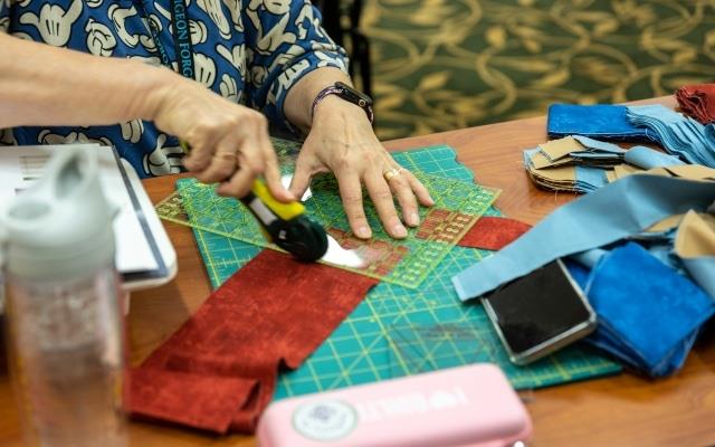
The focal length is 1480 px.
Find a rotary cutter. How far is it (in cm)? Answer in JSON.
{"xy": [284, 222], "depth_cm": 146.9}
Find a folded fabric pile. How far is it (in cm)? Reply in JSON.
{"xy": [644, 310], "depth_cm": 135.5}
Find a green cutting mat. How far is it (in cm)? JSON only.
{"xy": [409, 317], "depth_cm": 140.7}
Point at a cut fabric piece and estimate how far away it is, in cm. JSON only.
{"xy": [244, 342], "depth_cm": 136.3}
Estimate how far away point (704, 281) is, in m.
1.382
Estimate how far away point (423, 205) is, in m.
1.610
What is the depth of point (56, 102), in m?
1.517
